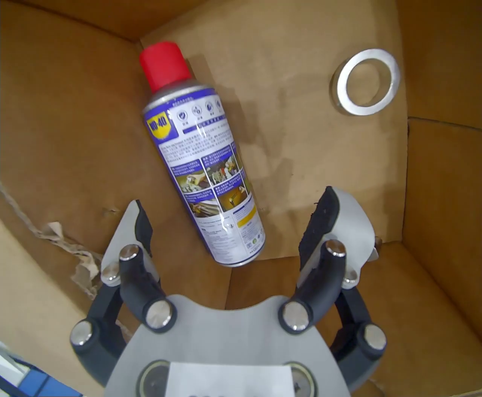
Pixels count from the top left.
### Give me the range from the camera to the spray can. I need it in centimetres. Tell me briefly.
Approximately 13.7cm.

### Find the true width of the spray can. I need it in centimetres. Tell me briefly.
6.1cm, roughly.

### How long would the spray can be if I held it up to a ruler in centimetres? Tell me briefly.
19.6cm, roughly.

